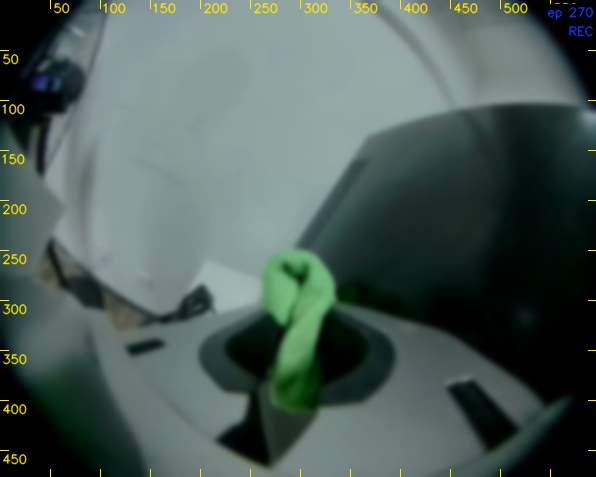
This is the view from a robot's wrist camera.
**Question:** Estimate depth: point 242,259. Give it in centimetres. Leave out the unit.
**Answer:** 50.7

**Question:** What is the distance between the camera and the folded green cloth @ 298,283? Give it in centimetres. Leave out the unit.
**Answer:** 9.4

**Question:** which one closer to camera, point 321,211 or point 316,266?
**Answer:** point 316,266

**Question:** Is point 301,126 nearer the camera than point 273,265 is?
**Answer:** no

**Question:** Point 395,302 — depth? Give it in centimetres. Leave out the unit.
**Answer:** 8.2

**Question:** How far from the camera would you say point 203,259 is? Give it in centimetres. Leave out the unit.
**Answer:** 47.0

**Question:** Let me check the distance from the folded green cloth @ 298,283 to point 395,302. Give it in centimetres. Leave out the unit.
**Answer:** 7.1

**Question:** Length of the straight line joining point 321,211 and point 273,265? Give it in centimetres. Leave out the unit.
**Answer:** 18.7

